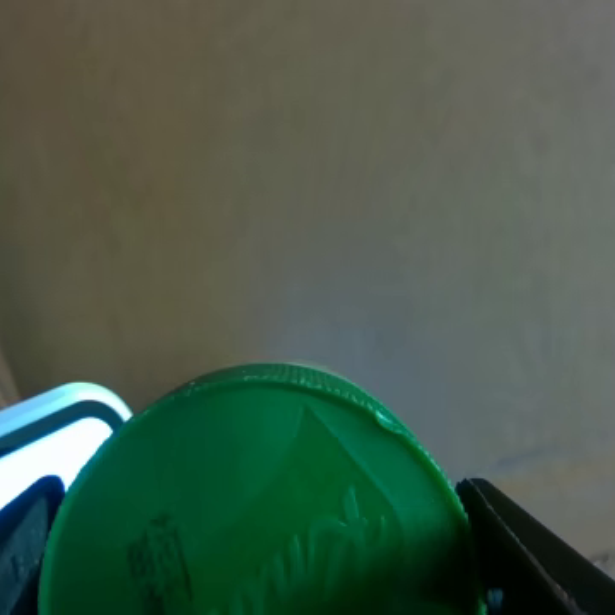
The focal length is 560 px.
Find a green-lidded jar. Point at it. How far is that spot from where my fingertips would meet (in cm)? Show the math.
Where the fingertips would meet: pixel (277, 508), depth ≈ 9.5 cm
Green-lidded jar: pixel (262, 503), depth ≈ 7.2 cm
Ahead = object depth − fingertip depth = 7.2 − 9.5 = -2.3 cm
Right of the fingertips ≈ -0.2 cm
Down from the fingertips ≈ -0.9 cm
Straight-line distance = √(ahead² + right² + down²) = √((-2.3)² + (-0.2)² + (-0.9)²) = 2.5 cm
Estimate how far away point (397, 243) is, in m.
0.222
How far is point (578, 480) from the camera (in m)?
0.203
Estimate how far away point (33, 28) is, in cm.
28.4
